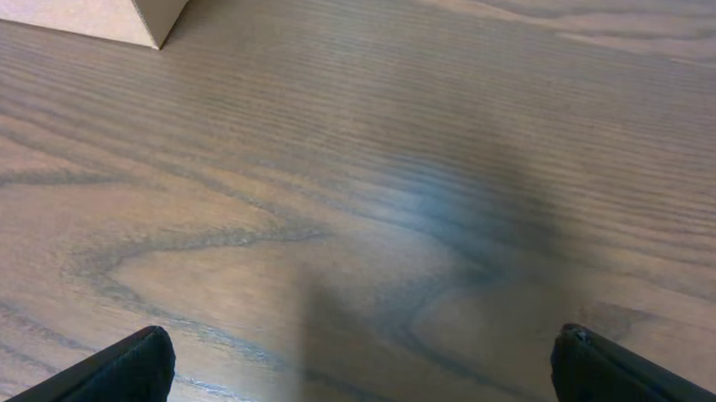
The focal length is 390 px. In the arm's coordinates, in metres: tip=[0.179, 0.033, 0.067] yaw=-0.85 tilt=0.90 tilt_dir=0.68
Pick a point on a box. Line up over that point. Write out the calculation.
Box: at (122, 19)
Where the gripper would land: (350, 379)
Offset right in the picture ≈ -0.133 m
Offset up in the picture ≈ 0.186 m
Picture right, in the arm's axes = (cos(yaw), sin(yaw)) = (cos(-0.85), sin(-0.85)) = (0.660, -0.751)
Picture up, in the arm's axes = (-sin(yaw), cos(yaw)) = (0.751, 0.660)
Move = offset right × picture right + offset up × picture up = -0.133 × (0.660, -0.751) + 0.186 × (0.751, 0.660) = (0.052, 0.223) m
Target = tip + move = (0.179, 0.033) + (0.052, 0.223) = (0.231, 0.256) m
Length of the move = √(0.052² + 0.223²) = 0.229 m
Already lined up (within 0.02 m)? 0.229 ≥ 0.02, so no
